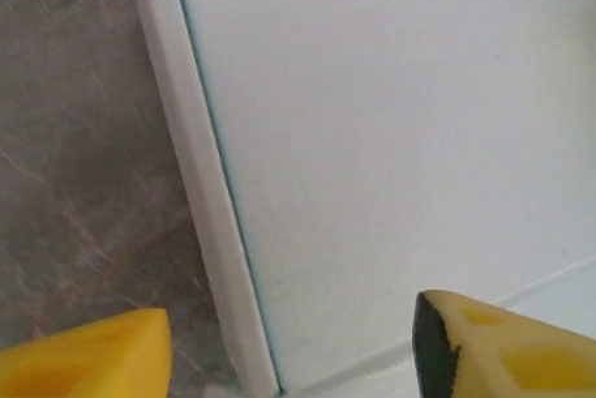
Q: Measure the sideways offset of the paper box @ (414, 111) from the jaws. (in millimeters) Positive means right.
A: 31
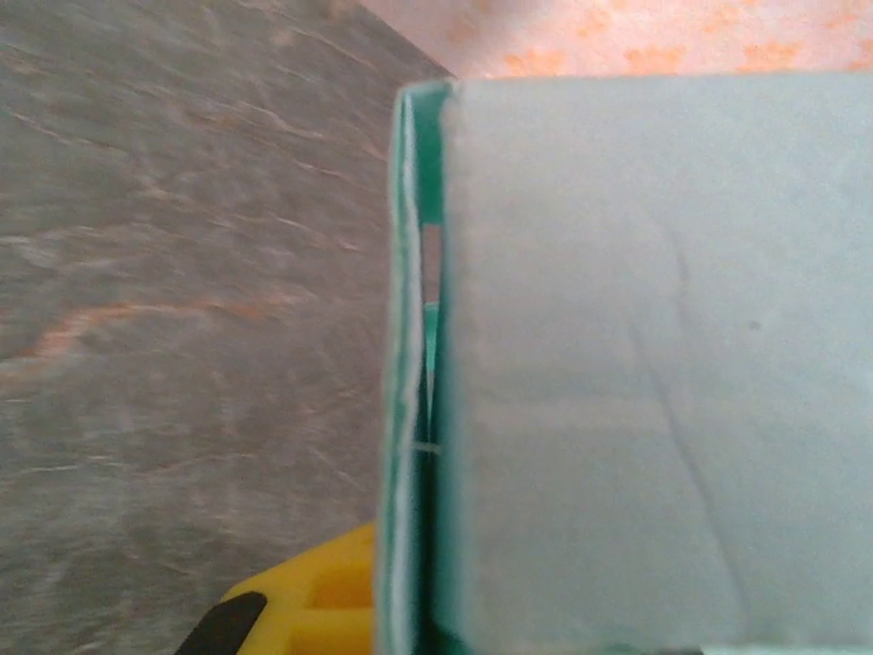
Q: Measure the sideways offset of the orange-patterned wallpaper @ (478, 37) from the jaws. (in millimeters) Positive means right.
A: 28
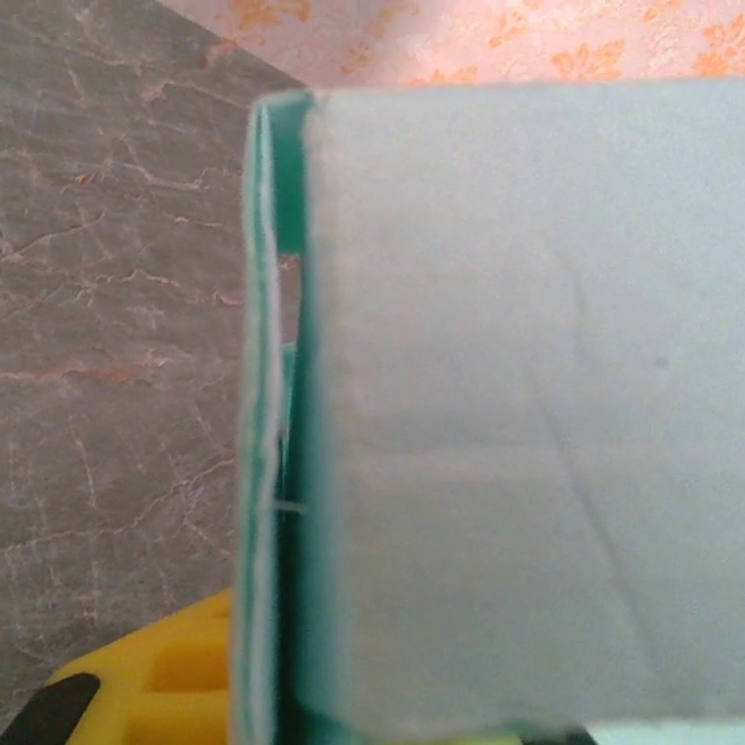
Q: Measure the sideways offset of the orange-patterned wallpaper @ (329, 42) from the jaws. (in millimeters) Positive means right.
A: 20
